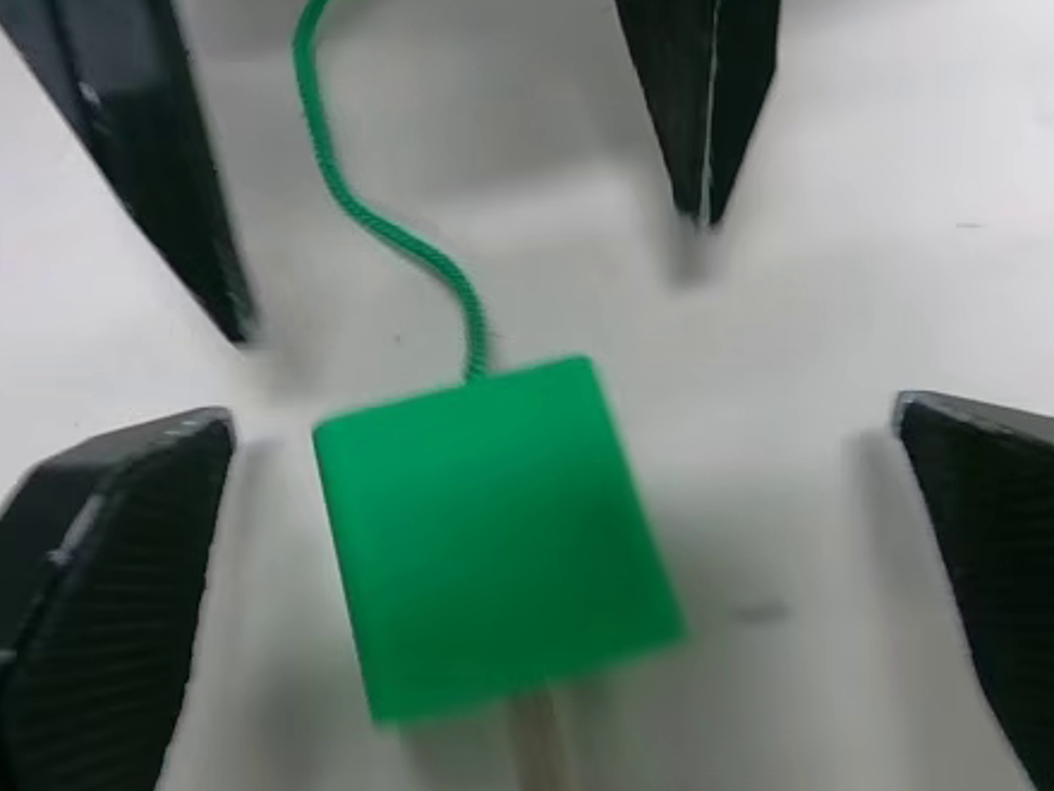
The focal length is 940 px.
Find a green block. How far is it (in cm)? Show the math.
Location: (501, 571)
Edges: (457, 388), (531, 686)
Span in pixels = sqrt((531 - 457)**2 + (686 - 388)**2) = 307 px
Real span ~ 2.8 cm
Depth = focal length * real span / span in pixels = 940 * 2.8 / 307 = 8.6 cm
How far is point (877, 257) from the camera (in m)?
0.120
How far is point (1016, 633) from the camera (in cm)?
8.3
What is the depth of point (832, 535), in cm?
10.8
